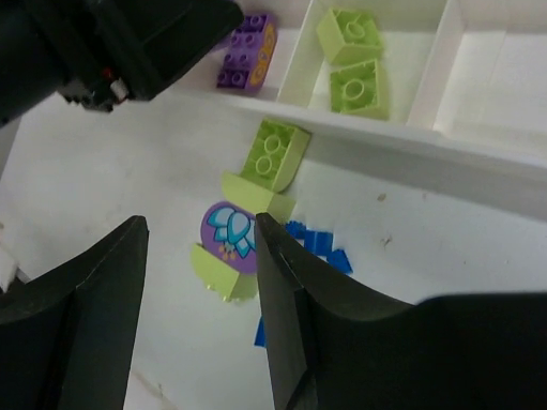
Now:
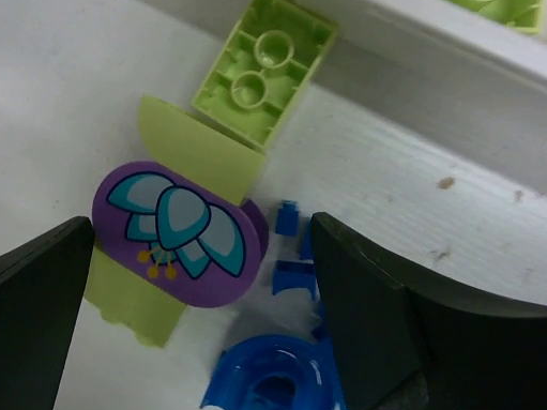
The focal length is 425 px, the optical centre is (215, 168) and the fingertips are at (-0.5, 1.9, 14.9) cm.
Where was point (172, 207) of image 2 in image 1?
[234, 222]
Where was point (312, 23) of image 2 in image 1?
[286, 128]
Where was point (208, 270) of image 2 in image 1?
[249, 253]
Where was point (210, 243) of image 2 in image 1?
[250, 239]
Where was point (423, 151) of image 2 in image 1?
[366, 182]
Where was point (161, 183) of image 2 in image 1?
[229, 211]
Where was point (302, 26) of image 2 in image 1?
[283, 130]
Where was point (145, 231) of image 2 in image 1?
[222, 236]
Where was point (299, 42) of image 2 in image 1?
[282, 138]
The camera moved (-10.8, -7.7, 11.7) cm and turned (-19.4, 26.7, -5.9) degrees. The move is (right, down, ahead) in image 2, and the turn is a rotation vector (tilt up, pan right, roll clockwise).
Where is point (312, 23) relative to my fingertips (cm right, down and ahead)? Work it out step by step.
Same point in image 1: (286, 128)
Lens distortion: small
Without the rotation = (286, 128) rotated by (19.4, -26.7, 5.9) degrees = (91, -37)
Parallax in x = 91 − 312 = -221 px
Pixels from centre = 91 − 215 = -124 px
Depth = (focal length × move right − pixels from centre × move ahead) / parallax = (425 × (-10.8) − (-124) × 11.7) / (-221) = (-4590 − (-1450.8)) / (-221) = -3139.2 / (-221) = 14.2 cm
Right of the camera = (x − centre x) × depth / focal length = (312 − 215) × 14.2 / 425 = 3.2 cm
Down from the camera = (y − centre y) × depth / focal length = (23 − 168) × 14.2 / 425 = -4.8 cm
Offset = (right, down, depth) − fingertips = (3.2, -4.8, 14.2) − (-0.5, 1.9, 14.9) = (3.7, -6.7, -0.7) cm
Would closing now pinch that exact spot? no
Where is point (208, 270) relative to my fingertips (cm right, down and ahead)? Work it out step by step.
Same point in image 1: (249, 253)
Lens distortion: small
Without the rotation = (249, 253) rotated by (19.4, -26.7, 5.9) degrees = (39, 98)
Parallax in y = 98 − 270 = -172 px
Pixels from centre = 98 − 168 = -70 px
Depth = (focal length × move down − pixels from centre × move ahead) / parallax = (425 × (-7.7) − (-70) × 11.7) / (-172) = (-3272.5 − (-819)) / (-172) = -2453.5 / (-172) = 14.3 cm
Right of the camera = (x − centre x) × depth / focal length = (208 − 215) × 14.3 / 425 = -0.2 cm
Down from the camera = (y − centre y) × depth / focal length = (270 − 168) × 14.3 / 425 = 3.4 cm
Offset = (right, down, depth) − fingertips = (-0.2, 3.4, 14.3) − (-0.5, 1.9, 14.9) = (0.3, 1.5, -0.6) cm
Would closing now pinch that exact spot? yes
